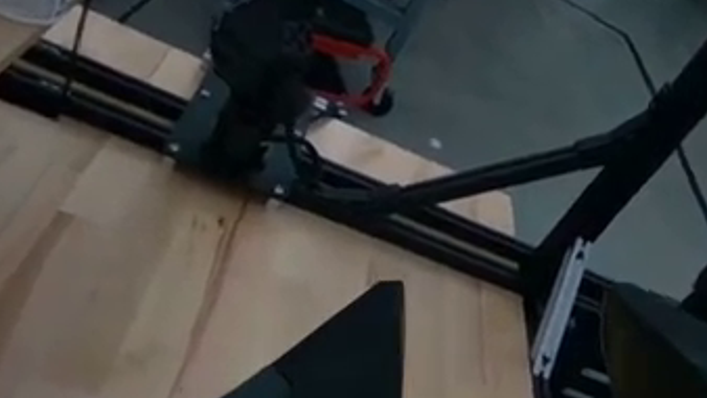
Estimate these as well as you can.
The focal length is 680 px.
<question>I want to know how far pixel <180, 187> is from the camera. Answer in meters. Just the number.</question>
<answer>0.690</answer>
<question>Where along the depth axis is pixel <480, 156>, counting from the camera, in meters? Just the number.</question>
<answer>2.862</answer>
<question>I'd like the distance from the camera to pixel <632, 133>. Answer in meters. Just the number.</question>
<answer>0.637</answer>
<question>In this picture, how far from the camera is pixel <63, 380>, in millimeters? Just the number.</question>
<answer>505</answer>
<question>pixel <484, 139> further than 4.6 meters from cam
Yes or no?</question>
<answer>No</answer>
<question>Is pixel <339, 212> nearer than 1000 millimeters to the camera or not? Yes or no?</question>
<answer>Yes</answer>
